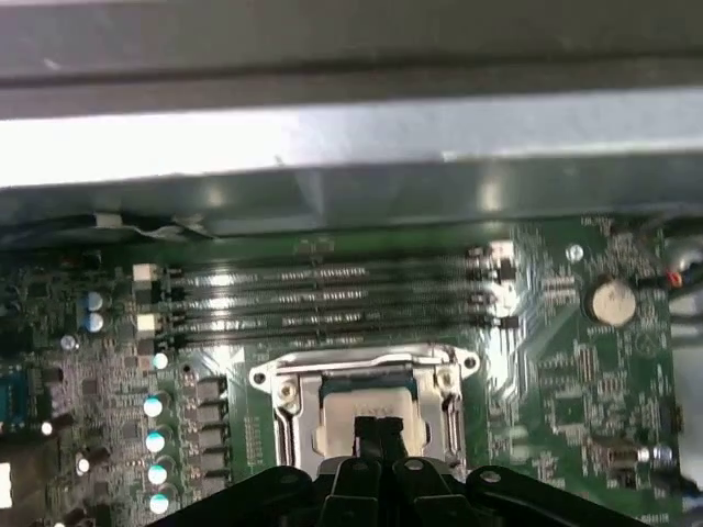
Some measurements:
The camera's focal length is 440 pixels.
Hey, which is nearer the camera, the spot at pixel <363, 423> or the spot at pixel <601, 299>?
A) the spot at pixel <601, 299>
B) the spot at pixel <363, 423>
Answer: B) the spot at pixel <363, 423>
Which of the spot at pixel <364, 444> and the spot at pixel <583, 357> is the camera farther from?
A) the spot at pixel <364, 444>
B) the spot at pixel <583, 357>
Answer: B) the spot at pixel <583, 357>
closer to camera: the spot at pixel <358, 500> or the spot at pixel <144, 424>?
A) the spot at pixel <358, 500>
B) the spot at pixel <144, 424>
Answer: A) the spot at pixel <358, 500>
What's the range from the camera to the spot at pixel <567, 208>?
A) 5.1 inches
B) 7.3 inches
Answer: B) 7.3 inches
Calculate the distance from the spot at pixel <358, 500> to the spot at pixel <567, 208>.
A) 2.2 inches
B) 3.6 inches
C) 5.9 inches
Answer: C) 5.9 inches
